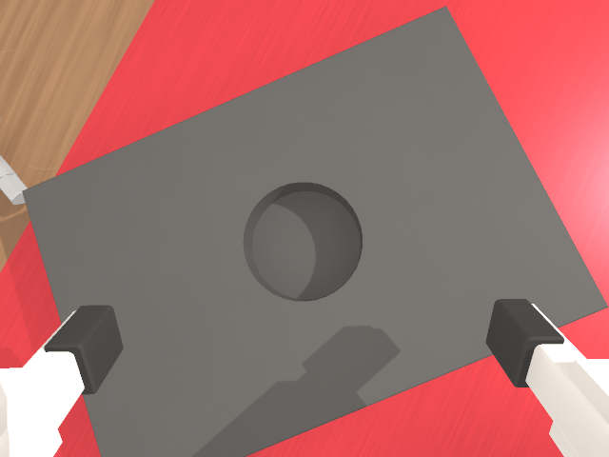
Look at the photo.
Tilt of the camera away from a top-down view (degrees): 9
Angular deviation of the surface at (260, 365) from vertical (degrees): 90
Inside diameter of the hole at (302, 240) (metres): 0.039
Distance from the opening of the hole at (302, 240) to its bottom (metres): 0.014
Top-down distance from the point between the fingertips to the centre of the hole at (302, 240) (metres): 0.024
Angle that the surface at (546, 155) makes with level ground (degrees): 0
